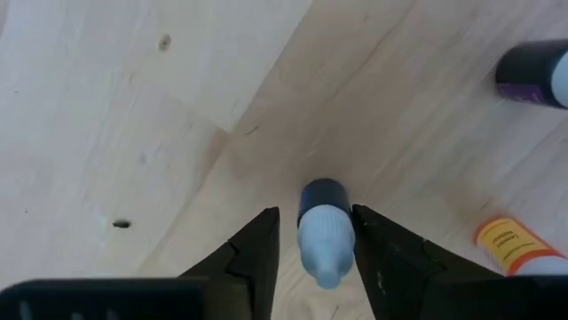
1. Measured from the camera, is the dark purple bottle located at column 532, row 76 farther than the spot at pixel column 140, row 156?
nope
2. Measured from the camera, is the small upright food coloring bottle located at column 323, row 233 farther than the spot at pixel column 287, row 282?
nope
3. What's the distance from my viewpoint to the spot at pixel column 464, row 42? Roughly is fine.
Around 9 centimetres.
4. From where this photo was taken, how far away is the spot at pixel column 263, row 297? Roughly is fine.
Depth: 7 centimetres.
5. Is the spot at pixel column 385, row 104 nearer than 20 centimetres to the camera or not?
yep
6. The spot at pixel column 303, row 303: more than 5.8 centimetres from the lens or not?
yep
